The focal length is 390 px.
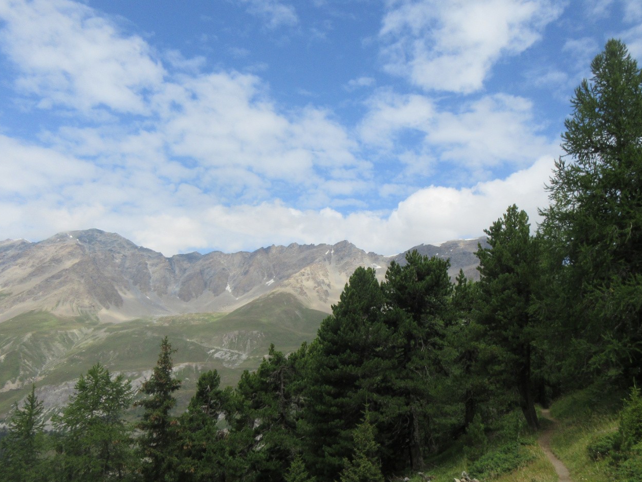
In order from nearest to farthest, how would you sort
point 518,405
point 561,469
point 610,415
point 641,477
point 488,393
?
1. point 641,477
2. point 561,469
3. point 610,415
4. point 488,393
5. point 518,405

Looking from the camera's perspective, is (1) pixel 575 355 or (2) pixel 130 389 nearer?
(1) pixel 575 355

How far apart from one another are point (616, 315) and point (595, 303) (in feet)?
3.20

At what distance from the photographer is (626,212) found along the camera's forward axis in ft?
51.0

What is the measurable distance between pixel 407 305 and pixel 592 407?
13678 millimetres

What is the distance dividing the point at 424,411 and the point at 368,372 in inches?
188

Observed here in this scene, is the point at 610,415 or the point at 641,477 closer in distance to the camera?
the point at 641,477

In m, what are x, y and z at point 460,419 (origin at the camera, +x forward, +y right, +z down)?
(27.18, 10.29, 13.23)

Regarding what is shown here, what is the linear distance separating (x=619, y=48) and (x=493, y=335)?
16.7m

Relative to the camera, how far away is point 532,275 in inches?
898

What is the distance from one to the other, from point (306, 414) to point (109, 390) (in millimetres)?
16506

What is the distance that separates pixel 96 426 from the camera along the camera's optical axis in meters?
30.2

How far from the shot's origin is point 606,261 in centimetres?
1605

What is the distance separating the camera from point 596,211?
664 inches

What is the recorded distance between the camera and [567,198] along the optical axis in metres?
17.7

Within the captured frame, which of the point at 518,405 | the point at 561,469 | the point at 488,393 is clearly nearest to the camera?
the point at 561,469

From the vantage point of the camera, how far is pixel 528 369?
2270 cm

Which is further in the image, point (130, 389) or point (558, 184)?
point (130, 389)

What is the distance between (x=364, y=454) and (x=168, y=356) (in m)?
19.5

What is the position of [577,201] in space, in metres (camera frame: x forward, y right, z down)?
(17.43, 12.04, -1.81)

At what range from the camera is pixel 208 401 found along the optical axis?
36.0 meters

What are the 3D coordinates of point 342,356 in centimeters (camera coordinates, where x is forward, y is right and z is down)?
(2770, 161, 843)

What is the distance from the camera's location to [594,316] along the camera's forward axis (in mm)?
15863
